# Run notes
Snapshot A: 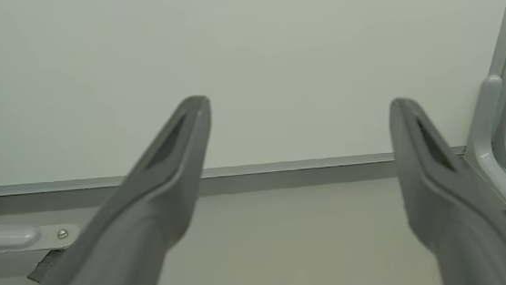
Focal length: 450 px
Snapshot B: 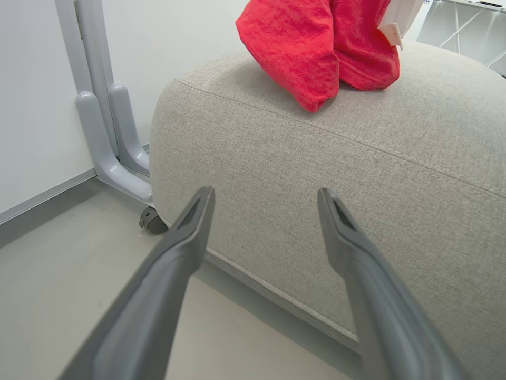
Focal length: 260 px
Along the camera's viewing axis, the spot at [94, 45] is 45.0 cm out.
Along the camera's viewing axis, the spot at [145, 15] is 50.6 cm out.
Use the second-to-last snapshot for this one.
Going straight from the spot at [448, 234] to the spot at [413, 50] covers 71.6 cm.
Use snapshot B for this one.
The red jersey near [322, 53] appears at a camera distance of 22.0 cm.
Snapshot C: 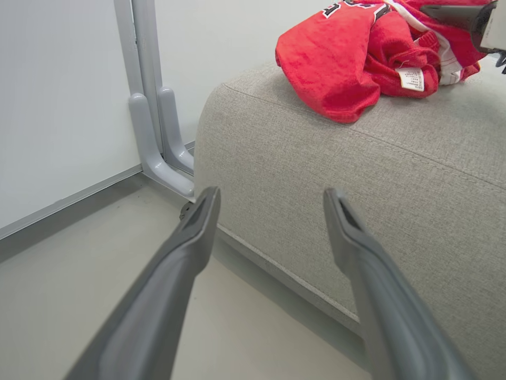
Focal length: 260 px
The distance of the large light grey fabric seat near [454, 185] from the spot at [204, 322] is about 38.2 cm.
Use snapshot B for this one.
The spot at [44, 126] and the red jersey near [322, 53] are 46.5 cm apart.
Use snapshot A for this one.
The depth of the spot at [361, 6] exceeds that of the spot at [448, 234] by 59.7 cm.
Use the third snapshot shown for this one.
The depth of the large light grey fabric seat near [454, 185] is 21.1 cm.
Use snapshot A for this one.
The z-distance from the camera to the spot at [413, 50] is 72.9 cm.
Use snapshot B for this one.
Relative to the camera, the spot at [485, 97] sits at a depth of 28.2 cm.
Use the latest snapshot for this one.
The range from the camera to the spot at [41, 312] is 40.1 cm.
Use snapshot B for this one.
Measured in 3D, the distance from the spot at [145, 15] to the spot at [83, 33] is 13.5 cm.
